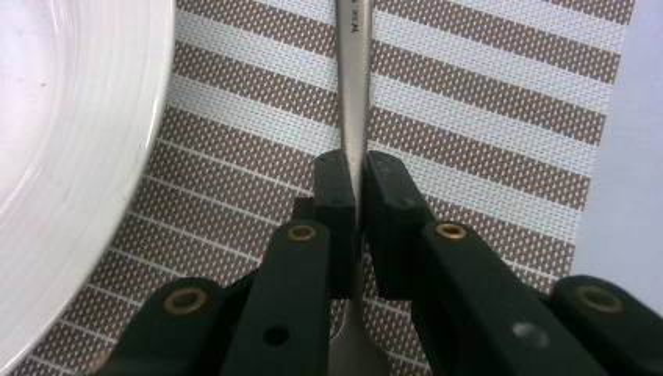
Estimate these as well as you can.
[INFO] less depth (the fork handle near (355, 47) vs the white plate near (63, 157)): the white plate
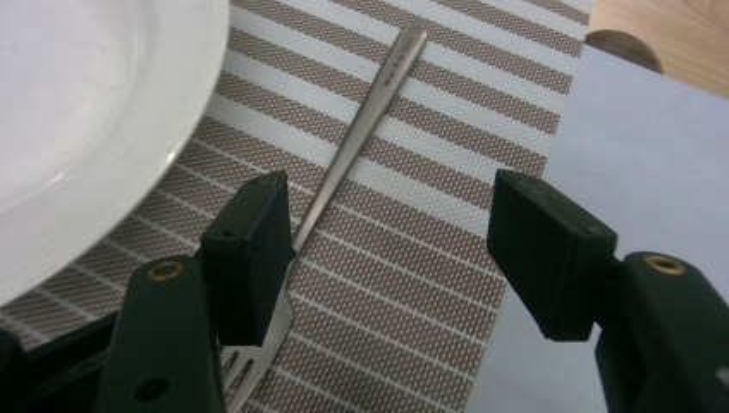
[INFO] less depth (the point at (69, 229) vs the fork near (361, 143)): the point at (69, 229)
